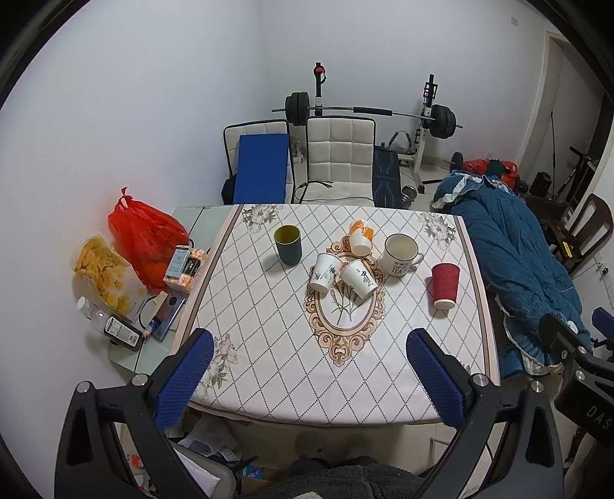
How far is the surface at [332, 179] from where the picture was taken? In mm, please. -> 1403
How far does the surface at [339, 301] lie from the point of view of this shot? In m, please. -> 0.609
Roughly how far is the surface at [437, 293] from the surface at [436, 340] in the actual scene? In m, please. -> 0.123
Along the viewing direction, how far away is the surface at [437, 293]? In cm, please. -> 54.7
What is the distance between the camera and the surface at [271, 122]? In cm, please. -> 117.2
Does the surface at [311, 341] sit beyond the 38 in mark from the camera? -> nope
